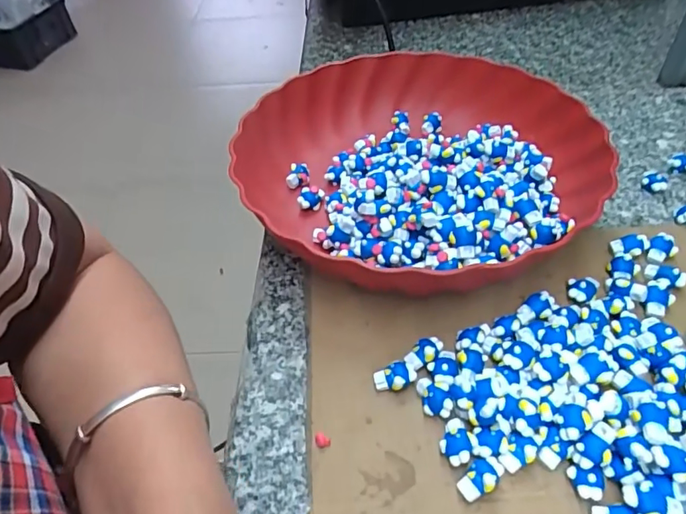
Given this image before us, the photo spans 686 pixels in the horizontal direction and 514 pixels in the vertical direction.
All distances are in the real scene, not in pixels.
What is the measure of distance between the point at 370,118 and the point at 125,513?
35.0 centimetres

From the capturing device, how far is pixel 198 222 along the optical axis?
1577 millimetres

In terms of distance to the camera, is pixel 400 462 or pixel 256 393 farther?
pixel 256 393

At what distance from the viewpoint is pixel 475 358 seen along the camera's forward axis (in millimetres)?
276

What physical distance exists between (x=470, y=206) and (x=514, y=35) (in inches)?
15.26

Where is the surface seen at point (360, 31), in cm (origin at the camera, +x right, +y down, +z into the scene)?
(2.1, -27.0, 62.6)

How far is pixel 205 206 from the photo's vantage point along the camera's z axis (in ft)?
5.03

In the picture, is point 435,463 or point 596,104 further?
point 596,104

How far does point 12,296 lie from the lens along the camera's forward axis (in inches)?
8.93

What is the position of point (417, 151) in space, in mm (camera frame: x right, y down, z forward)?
(55, -78, 385)

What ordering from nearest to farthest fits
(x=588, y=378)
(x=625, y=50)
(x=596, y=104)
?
1. (x=588, y=378)
2. (x=596, y=104)
3. (x=625, y=50)

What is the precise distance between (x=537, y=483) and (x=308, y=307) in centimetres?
15.6

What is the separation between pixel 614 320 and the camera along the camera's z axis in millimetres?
290

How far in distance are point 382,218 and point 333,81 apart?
0.17 metres

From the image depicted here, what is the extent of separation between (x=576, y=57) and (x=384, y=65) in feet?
0.82

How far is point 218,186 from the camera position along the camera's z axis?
1.47m

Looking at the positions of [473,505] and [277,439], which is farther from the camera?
[277,439]

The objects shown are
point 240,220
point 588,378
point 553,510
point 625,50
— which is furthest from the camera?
point 240,220

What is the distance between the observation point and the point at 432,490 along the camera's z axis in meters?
0.24

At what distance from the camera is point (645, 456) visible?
0.744 feet

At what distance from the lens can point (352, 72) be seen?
1.431 feet

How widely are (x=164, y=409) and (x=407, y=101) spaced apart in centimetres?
32.6

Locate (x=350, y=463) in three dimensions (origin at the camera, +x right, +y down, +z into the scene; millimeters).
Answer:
(4, 101, 254)
